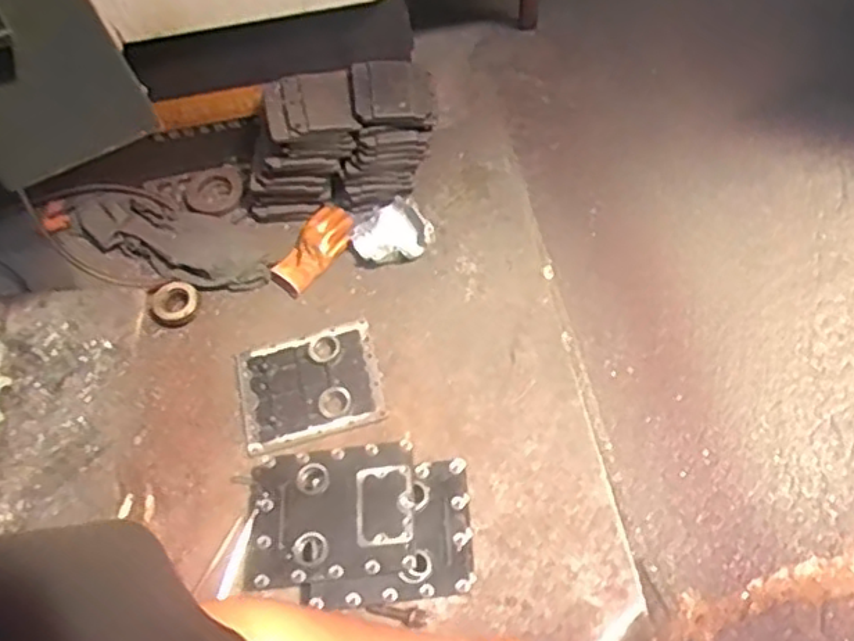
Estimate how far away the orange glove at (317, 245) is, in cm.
154.0
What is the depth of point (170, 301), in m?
1.50
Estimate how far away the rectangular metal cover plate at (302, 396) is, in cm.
144.4
